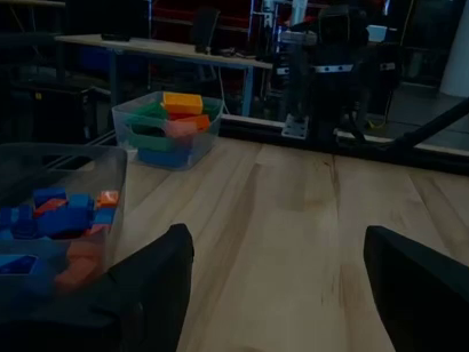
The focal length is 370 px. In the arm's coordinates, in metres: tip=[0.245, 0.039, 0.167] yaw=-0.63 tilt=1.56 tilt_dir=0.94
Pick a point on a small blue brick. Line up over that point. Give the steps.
Small blue brick: at (44, 194)
Spot straight below the gripper: below the picture
Offset right in the picture ~ -0.219 m
Offset up in the picture ~ 0.267 m
Picture right, in the arm's axes = (cos(yaw), sin(yaw)) = (cos(-0.63), sin(-0.63)) = (0.808, -0.589)
Picture up, in the arm's axes = (-sin(yaw), cos(yaw)) = (0.589, 0.808)
Move = offset right * picture right + offset up * picture up = -0.219 * (0.808, -0.589) + 0.267 * (0.589, 0.808) = (-0.020, 0.345) m
Target = tip + move = (0.245, 0.039) + (-0.020, 0.345) = (0.225, 0.384) m
Distance to move = sqrt((-0.020)**2 + 0.345**2) = 0.346 m
Lined up before moving (within 0.02 m)? 0.346 >= 0.02, so no
